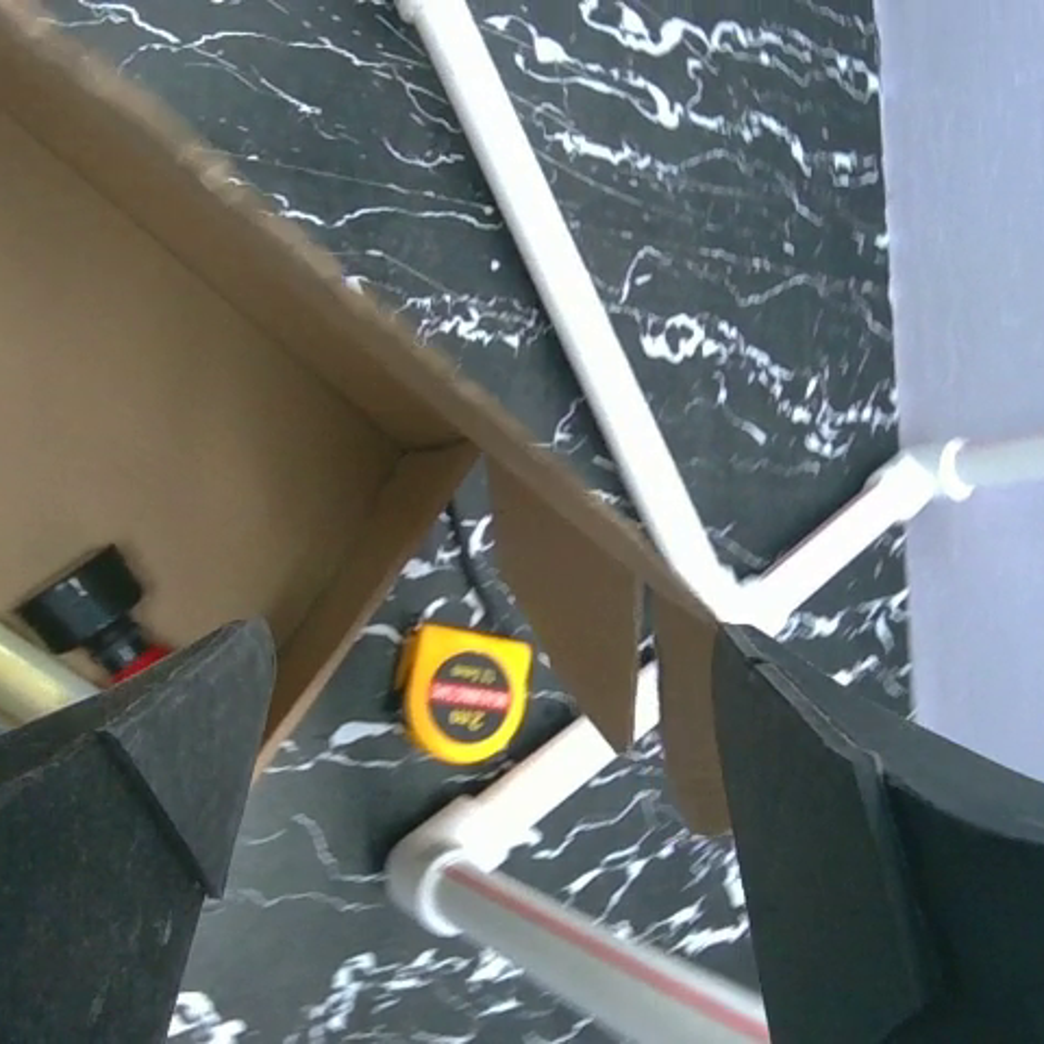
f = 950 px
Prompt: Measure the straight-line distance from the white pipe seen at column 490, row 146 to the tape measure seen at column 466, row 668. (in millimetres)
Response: 239 mm.

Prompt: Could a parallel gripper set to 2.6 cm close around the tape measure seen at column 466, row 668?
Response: No.

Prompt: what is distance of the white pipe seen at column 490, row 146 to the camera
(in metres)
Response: 0.434 m.

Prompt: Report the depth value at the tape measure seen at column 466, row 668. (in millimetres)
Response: 411 mm.

